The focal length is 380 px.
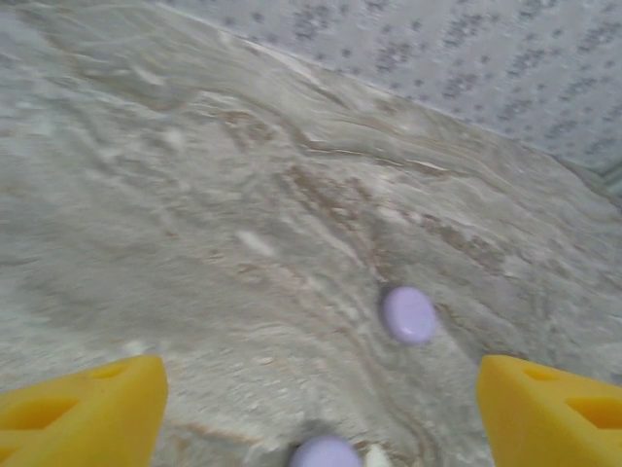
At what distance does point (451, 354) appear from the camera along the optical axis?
339 mm

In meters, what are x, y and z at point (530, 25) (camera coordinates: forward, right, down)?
(0.464, 0.264, -0.256)

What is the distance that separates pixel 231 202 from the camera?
1.022 ft

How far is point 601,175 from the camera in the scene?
0.737m

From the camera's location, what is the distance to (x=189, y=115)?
0.334m

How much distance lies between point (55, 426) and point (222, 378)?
0.194 meters

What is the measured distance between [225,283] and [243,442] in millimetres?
104

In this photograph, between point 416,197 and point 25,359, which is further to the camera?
point 416,197

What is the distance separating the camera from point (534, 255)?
1.561 ft

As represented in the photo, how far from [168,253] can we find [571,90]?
2.003ft

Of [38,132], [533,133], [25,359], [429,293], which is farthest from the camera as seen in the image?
[533,133]

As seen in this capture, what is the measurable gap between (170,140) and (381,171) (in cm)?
21.8

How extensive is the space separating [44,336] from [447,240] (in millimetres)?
361

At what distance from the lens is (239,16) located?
0.423m

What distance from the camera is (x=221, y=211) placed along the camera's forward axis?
11.93 inches

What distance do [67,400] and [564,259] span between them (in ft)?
1.893

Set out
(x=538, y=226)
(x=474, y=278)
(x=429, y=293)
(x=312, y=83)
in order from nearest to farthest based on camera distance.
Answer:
(x=429, y=293) < (x=474, y=278) < (x=312, y=83) < (x=538, y=226)

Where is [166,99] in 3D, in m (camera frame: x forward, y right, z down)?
(0.332, -0.130, -0.117)

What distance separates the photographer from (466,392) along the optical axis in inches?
12.88

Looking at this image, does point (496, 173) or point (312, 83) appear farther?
point (496, 173)

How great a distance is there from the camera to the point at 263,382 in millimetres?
255

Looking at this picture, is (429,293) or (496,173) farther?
(496,173)

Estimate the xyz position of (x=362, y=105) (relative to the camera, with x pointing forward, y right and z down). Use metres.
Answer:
(0.461, 0.057, -0.156)
